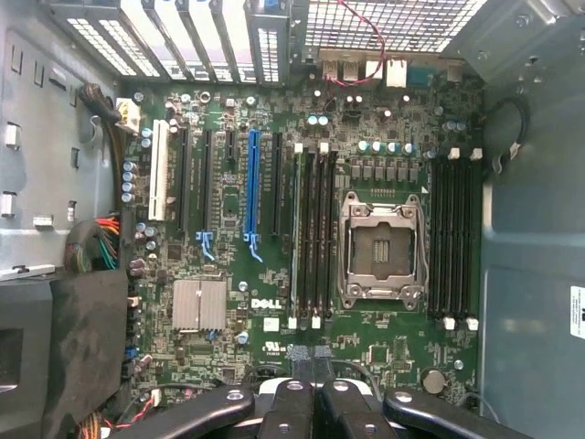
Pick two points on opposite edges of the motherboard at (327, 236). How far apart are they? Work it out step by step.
True size ≈ 27.0 cm
Opposite edges: (135, 233), (440, 239)
Apparent size = √((440 - 135)² + (239 - 233)²) = 305 px
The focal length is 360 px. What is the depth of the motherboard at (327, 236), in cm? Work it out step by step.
Depth = focal length × true size / apparent size = 360 × 27.0 / 305 = 31.9 cm
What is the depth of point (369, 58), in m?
0.302
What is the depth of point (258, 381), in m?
0.314
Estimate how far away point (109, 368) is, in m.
0.269
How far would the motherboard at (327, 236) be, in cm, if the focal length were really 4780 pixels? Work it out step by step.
Depth = focal length × true size / apparent size = 4780 × 27.0 / 305 = 423.1 cm
